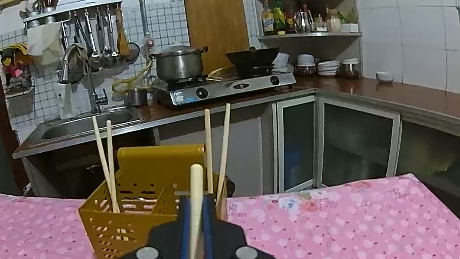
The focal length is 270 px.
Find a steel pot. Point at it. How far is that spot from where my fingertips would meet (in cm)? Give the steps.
Where the fingertips would meet: at (196, 206), depth ≈ 12.9 cm
Steel pot: at (180, 62), depth ≈ 129.3 cm
Ahead = object depth - fingertip depth = 129.3 - 12.9 = 116.4 cm
Right of the fingertips ≈ -7.1 cm
Down from the fingertips ≈ -38.6 cm
Distance = sqrt(ahead^2 + right^2 + down^2) = sqrt(116.4^2 + (-7.1)^2 + (-38.6)^2) = 122.8 cm
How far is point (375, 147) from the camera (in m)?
1.082
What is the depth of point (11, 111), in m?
1.362
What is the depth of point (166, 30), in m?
1.588
